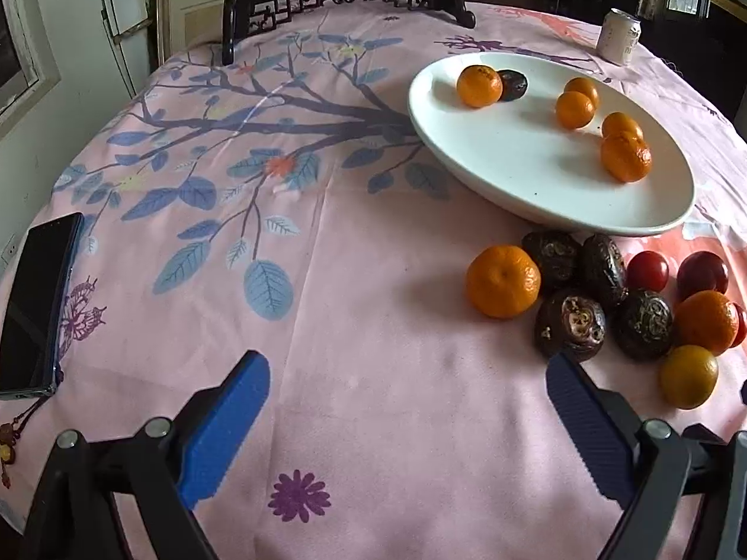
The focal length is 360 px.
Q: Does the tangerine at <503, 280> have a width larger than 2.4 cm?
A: yes
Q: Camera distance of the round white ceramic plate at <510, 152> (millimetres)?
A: 271 mm
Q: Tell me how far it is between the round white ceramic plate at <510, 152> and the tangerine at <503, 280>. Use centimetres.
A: 13.8 cm
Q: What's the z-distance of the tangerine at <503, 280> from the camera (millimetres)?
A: 175 mm
